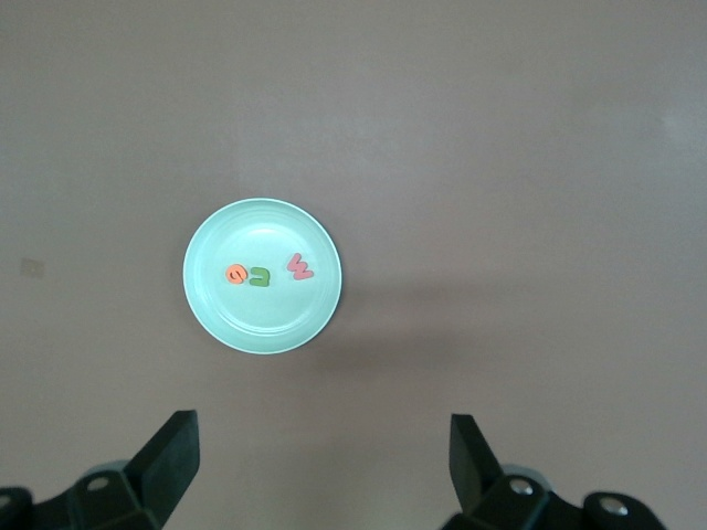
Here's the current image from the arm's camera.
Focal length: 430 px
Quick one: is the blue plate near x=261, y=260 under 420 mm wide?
Yes
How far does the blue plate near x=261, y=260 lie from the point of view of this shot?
Roughly 551 mm
